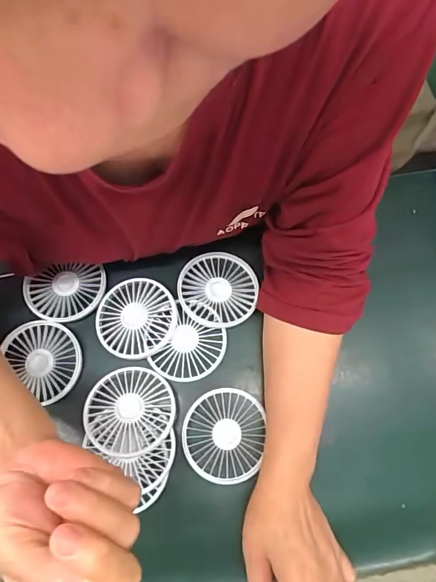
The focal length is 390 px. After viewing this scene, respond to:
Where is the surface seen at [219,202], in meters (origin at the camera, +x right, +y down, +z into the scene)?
(0.001, -0.071, 0.314)

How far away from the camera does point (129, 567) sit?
0.670 feet

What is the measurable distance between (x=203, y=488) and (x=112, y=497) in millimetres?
184

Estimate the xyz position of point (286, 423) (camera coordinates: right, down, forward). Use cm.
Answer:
(6.3, 12.3, 36.0)

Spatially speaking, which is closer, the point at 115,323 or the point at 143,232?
the point at 143,232

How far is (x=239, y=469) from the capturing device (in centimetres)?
38.8

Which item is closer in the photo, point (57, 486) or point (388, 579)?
point (57, 486)

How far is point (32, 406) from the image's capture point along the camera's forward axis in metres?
0.300

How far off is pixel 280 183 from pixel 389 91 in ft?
0.306

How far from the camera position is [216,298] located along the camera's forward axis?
1.409 feet

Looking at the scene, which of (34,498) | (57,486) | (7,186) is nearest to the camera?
(57,486)

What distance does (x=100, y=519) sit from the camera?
20.5 centimetres

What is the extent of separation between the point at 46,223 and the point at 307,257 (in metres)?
0.227

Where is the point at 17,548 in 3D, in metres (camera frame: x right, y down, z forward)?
(-0.106, 0.136, 0.206)

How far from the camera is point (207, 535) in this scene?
1.200ft

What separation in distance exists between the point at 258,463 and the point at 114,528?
0.212 metres

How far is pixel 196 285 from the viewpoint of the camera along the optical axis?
43.5cm

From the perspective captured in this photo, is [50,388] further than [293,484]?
Yes

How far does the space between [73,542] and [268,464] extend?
0.208m

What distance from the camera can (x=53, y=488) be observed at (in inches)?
8.06

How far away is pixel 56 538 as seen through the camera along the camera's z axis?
192mm

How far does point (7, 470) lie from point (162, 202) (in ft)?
0.691

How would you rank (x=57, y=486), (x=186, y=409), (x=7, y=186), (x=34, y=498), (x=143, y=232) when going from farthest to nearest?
1. (x=186, y=409)
2. (x=143, y=232)
3. (x=7, y=186)
4. (x=34, y=498)
5. (x=57, y=486)
